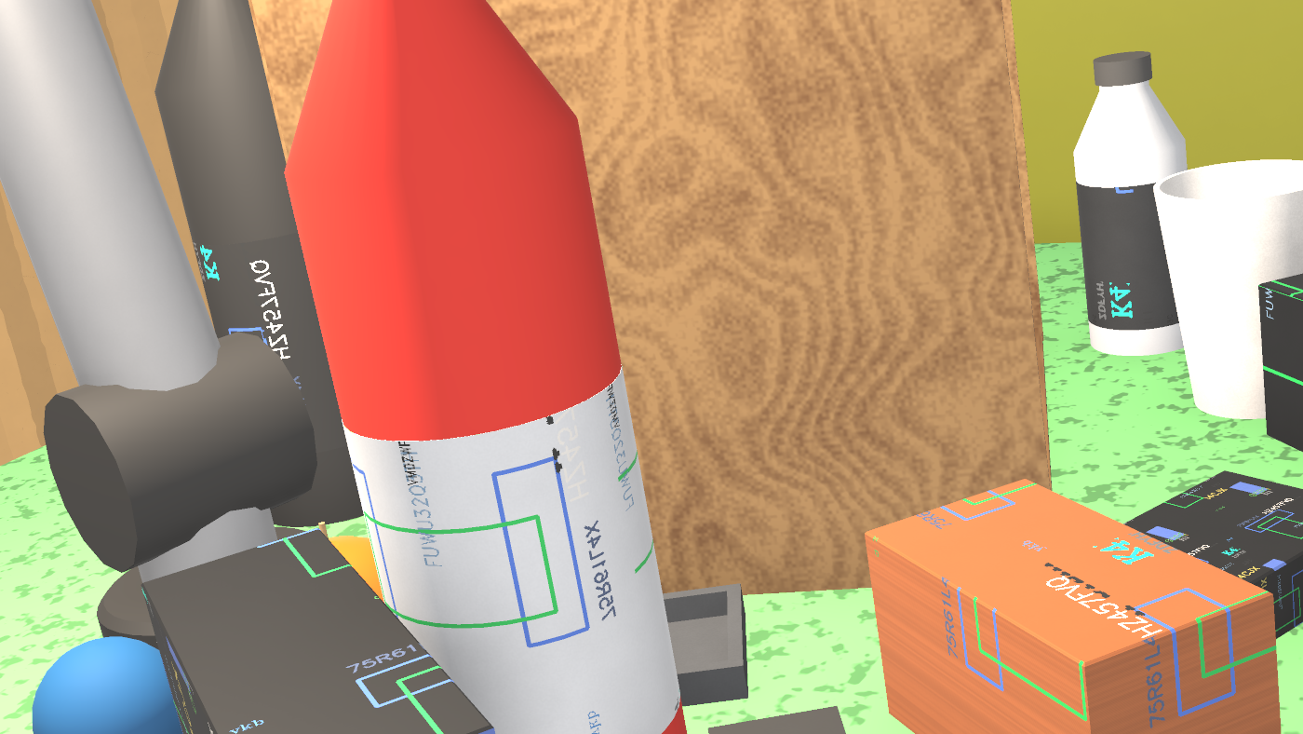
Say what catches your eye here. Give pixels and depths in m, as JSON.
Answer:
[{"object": "bottle", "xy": [1126, 210], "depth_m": 0.879}, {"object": "cup", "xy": [1229, 270], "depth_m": 0.762}]

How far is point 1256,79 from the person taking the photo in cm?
106.7

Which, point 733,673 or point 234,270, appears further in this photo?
point 234,270

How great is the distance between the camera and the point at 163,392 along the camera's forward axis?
0.677m

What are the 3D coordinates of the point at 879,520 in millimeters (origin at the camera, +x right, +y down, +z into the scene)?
(94, 63, 673)

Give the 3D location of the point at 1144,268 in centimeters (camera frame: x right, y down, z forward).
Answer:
(26.8, -5.3, 88.6)

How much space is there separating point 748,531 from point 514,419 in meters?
0.240

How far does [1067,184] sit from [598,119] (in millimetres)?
606

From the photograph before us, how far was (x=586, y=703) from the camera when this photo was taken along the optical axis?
0.496m

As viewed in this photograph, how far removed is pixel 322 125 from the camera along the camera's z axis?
0.457 m

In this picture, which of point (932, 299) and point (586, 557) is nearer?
point (586, 557)

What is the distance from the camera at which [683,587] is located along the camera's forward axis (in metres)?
0.701

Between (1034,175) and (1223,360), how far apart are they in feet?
1.337

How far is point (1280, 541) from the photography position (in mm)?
600

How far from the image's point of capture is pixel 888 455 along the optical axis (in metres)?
0.663

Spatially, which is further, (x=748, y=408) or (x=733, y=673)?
(x=748, y=408)

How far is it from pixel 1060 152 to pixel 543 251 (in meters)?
0.770

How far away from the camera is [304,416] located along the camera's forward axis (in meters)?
0.705
